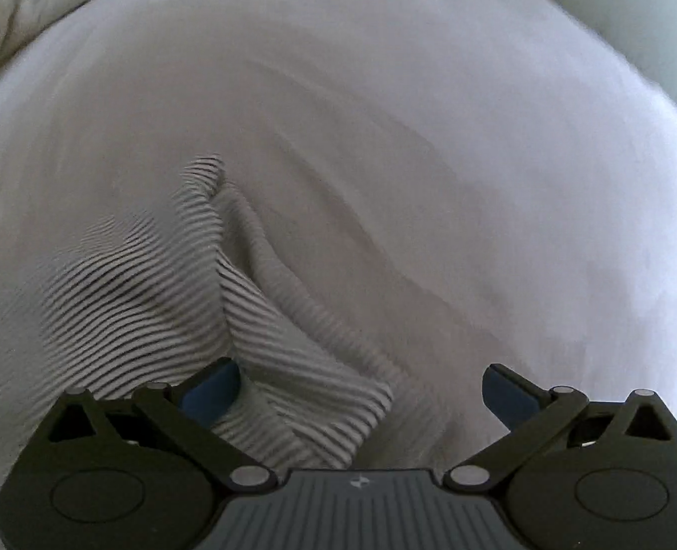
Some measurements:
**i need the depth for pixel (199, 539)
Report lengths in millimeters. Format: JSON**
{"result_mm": 42}

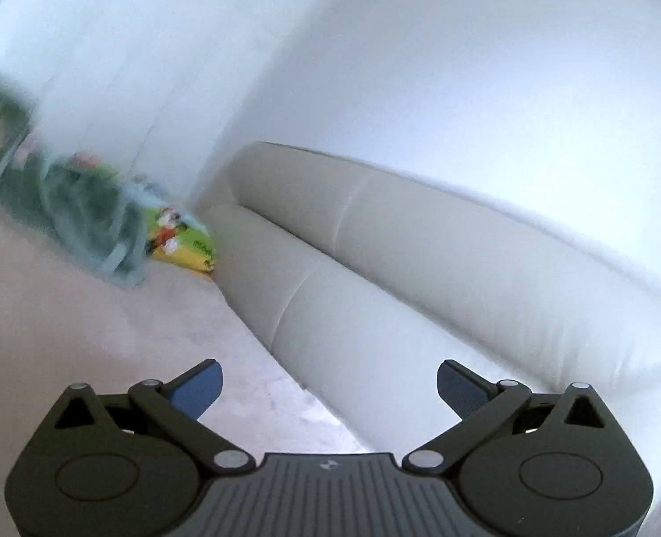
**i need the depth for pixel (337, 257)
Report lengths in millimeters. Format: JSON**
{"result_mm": 855}

